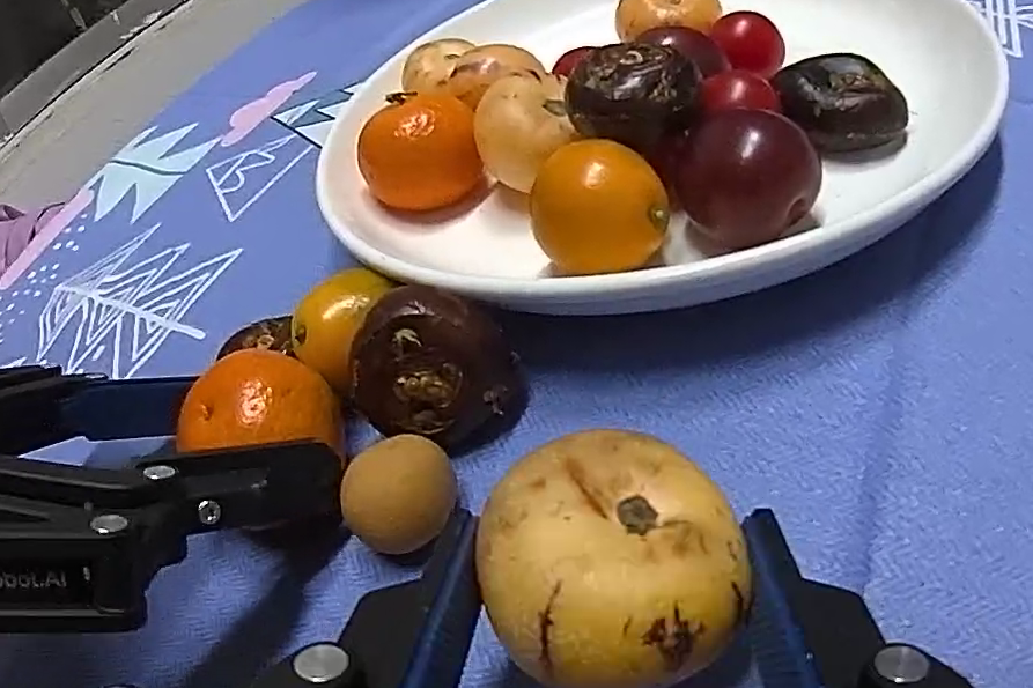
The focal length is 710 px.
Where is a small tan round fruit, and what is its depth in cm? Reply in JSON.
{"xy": [615, 585], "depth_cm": 9.5}
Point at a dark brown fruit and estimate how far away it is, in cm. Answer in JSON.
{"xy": [435, 371], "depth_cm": 16.8}
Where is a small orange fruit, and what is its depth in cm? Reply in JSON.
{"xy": [596, 199], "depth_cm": 17.8}
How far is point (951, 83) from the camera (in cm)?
21.5
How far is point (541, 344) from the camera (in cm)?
20.3
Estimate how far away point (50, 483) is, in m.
0.101
